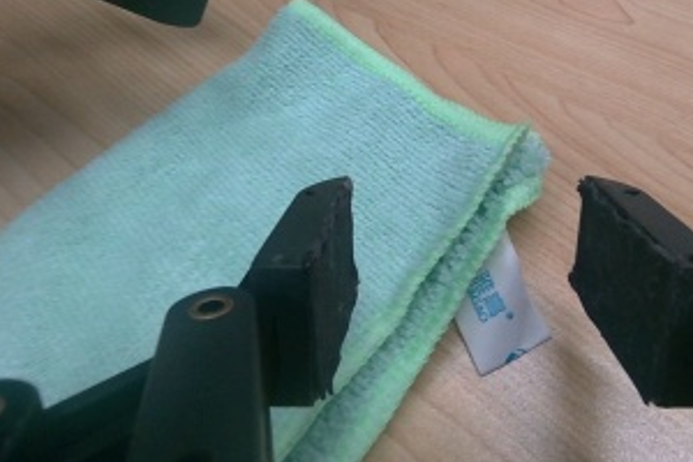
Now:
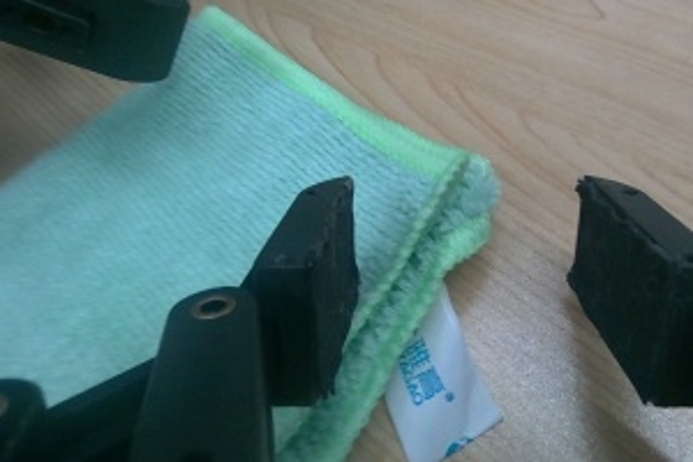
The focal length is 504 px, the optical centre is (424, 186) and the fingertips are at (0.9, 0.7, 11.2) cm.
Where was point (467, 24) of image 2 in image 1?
[513, 23]
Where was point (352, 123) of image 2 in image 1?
[422, 99]
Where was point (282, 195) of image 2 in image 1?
[367, 155]
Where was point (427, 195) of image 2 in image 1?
[492, 157]
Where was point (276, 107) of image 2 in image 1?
[356, 84]
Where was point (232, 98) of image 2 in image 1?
[316, 75]
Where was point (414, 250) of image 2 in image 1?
[482, 200]
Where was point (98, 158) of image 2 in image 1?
[199, 122]
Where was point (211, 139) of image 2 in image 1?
[298, 110]
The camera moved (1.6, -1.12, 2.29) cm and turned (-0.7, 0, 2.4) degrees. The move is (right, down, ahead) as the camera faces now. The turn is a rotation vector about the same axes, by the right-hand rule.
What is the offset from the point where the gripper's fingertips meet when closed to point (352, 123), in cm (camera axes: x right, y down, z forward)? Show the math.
Match in image 1: (422, 99)
Lens distortion: small
With the camera's turn undone = (422, 99) rotated by (0.7, 0, -2.4) degrees = (418, 93)
Parallax in x = 418 - 352 = 66 px
Pixels from centre = 418 - 424 = -6 px
Depth = (focal length * move right - pixels from centre * move ahead) / parallax = (504 * 1.6 - (-6) * 2.29) / 66 = (806.4 - (-13.74)) / 66 = 820.14 / 66 = 12.4 cm
Right of the camera = (x - centre x) * depth / focal length = (352 - 424) * 12.4 / 504 = -1.8 cm
Down from the camera = (y - centre y) * depth / focal length = (123 - 186) * 12.4 / 504 = -1.6 cm
From the fingertips = (right, down, depth) - fingertips = (-1.8, -1.6, 12.4) - (0.9, 0.7, 11.2) = (-2.7, -2.3, 1.2) cm
Would the fingertips close on that exact spot? no
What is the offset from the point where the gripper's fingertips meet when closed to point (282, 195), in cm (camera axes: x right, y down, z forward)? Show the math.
Match in image 1: (367, 155)
Lens distortion: small
With the camera's turn undone = (367, 155) rotated by (0.7, 0, -2.4) degrees = (366, 151)
Parallax in x = 366 - 282 = 84 px
Pixels from centre = 366 - 424 = -58 px
Depth = (focal length * move right - pixels from centre * move ahead) / parallax = (504 * 1.6 - (-58) * 2.29) / 84 = (806.4 - (-132.82)) / 84 = 939.22 / 84 = 11.2 cm
Right of the camera = (x - centre x) * depth / focal length = (282 - 424) * 11.2 / 504 = -3.2 cm
Down from the camera = (y - centre y) * depth / focal length = (195 - 186) * 11.2 / 504 = 0.2 cm
From the fingertips = (right, down, depth) - fingertips = (-3.2, 0.2, 11.2) - (0.9, 0.7, 11.2) = (-4.1, -0.5, 0.0) cm
Would the fingertips close on that exact spot? maybe
